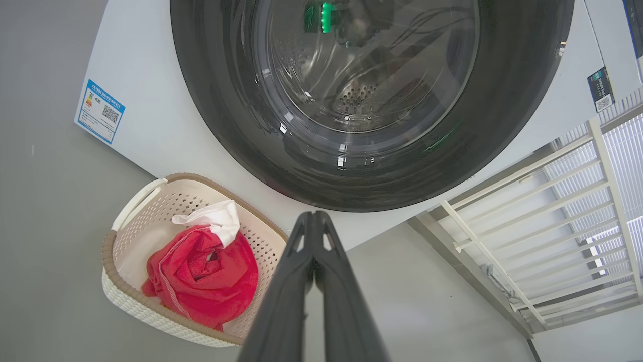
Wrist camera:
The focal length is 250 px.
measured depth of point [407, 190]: 434 mm.
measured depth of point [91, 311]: 330 mm.
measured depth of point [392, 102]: 407 mm.
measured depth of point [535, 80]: 295 mm.
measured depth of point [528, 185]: 1389 mm.
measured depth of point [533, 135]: 350 mm.
